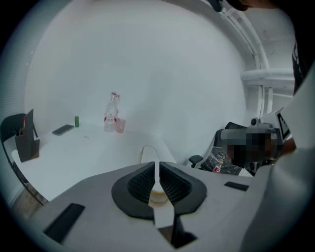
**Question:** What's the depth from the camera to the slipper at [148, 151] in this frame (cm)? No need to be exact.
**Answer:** 38 cm

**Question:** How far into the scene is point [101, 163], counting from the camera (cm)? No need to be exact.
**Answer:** 23 cm

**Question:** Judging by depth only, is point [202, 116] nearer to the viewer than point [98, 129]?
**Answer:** Nope

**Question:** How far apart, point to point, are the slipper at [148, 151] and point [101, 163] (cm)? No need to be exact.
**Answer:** 23 cm

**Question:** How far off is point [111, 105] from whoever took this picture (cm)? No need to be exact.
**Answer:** 49 cm

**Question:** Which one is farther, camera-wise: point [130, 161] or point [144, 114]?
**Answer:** Point [144, 114]

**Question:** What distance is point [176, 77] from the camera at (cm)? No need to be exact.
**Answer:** 57 cm

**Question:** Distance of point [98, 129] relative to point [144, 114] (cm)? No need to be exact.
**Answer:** 38 cm

